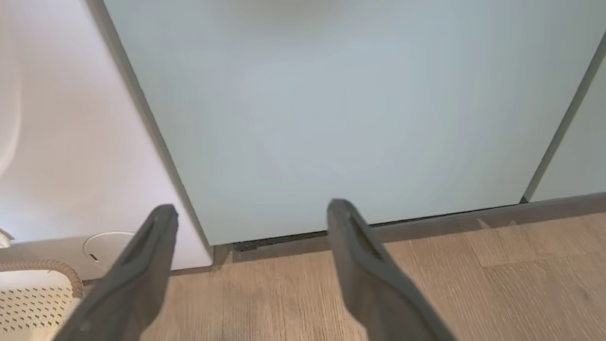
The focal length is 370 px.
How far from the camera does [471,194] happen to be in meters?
0.493

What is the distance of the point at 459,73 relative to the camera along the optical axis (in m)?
0.353

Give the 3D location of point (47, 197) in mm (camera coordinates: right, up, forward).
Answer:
(-294, -31, 385)

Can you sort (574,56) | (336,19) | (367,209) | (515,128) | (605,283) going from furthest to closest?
(605,283), (367,209), (515,128), (574,56), (336,19)

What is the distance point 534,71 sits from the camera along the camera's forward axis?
0.365 metres

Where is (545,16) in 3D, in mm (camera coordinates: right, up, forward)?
(203, 129, 324)

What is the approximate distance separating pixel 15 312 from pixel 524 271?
2.403 ft

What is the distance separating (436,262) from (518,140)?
221mm

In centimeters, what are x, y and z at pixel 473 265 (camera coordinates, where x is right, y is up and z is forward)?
(24.7, -14.0, 56.4)

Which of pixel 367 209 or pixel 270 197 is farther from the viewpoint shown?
pixel 367 209

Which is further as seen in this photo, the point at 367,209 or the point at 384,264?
the point at 367,209

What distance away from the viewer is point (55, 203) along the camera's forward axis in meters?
0.395

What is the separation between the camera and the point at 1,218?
402mm

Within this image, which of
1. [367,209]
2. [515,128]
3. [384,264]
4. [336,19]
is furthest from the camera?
[367,209]

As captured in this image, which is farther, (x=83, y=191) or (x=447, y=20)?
(x=83, y=191)

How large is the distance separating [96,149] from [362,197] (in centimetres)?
31.2

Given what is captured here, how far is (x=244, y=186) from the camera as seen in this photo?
1.377 feet

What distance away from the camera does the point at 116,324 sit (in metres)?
0.065

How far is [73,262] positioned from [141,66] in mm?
355

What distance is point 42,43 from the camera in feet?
0.863

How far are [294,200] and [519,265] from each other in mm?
353

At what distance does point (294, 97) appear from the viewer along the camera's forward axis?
0.340m

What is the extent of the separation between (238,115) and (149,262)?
0.278 metres
